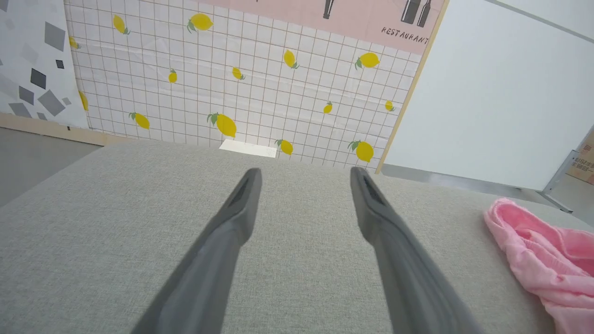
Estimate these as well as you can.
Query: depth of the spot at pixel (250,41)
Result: 80.3 centimetres
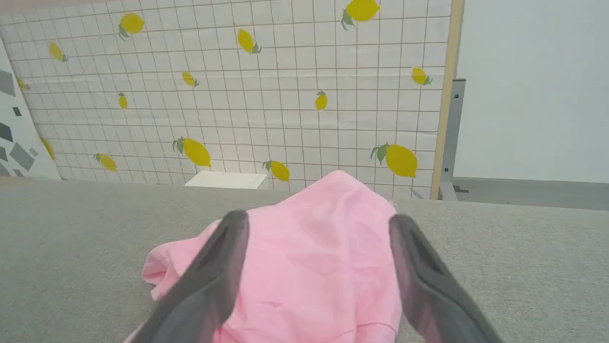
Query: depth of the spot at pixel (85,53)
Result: 102.4 centimetres
